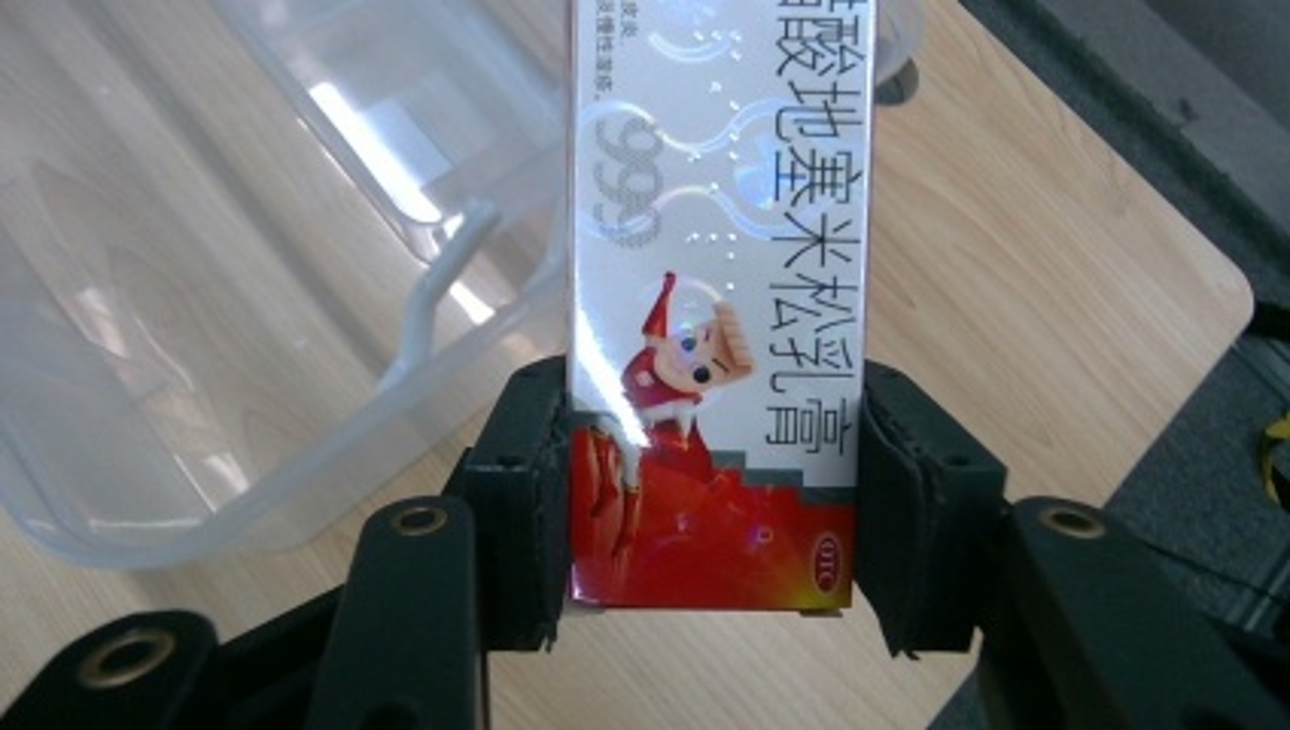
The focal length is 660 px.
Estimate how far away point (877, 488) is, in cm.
7.9
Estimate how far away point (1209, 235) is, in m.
1.159
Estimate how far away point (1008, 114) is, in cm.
39.3
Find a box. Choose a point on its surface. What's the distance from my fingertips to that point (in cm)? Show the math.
Where the fingertips would meet: at (696, 403), depth ≈ 11.2 cm
Box: at (722, 86), depth ≈ 8.2 cm
Ahead = object depth − fingertip depth = 8.2 − 11.2 = -3.0 cm
Right of the fingertips ≈ 0.1 cm
Down from the fingertips ≈ -4.1 cm
Total distance = √(ahead² + right² + down²) = √((-3.0)² + 0.1² + (-4.1)²) = 5.1 cm
